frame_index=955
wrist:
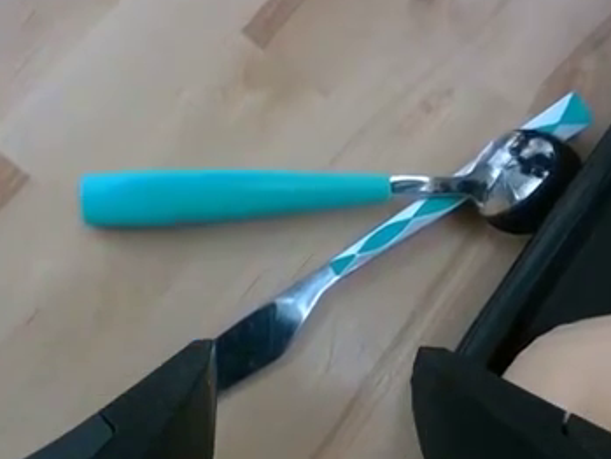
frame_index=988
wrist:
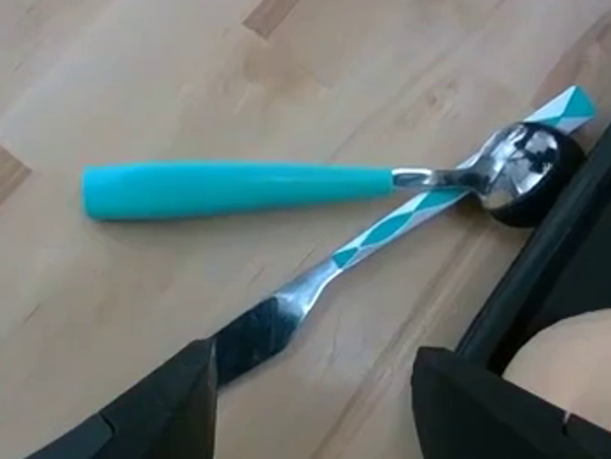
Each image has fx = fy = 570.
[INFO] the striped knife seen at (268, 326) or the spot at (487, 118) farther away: the spot at (487, 118)
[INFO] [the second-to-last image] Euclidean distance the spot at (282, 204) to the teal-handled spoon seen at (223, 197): 2.2 centimetres
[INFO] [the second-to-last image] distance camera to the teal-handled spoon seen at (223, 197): 20.2 centimetres
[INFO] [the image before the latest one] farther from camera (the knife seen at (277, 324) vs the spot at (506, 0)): the spot at (506, 0)
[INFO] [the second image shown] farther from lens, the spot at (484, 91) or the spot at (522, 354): the spot at (484, 91)
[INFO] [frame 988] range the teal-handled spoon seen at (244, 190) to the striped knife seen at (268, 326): 4.9 centimetres
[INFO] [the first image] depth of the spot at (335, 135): 22.5 centimetres
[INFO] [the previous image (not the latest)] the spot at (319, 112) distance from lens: 22.6 centimetres
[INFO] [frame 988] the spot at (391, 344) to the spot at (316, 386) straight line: 3.2 centimetres
